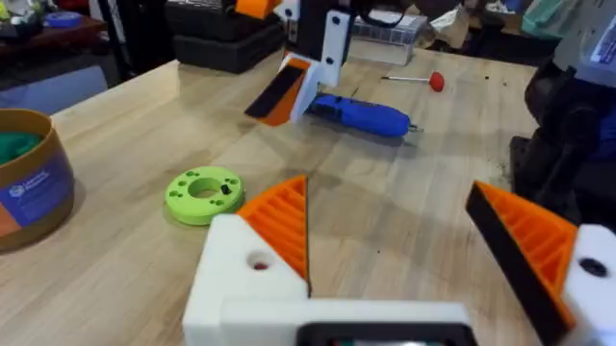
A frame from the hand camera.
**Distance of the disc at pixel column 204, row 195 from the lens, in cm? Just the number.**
42.5

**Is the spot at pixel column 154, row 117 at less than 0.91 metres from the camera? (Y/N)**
Y

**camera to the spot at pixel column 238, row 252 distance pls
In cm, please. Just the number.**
11.0

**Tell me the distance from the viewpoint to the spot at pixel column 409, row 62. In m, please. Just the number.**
0.824

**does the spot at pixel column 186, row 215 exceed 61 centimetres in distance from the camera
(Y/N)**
N

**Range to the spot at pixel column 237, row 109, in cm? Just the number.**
61.2

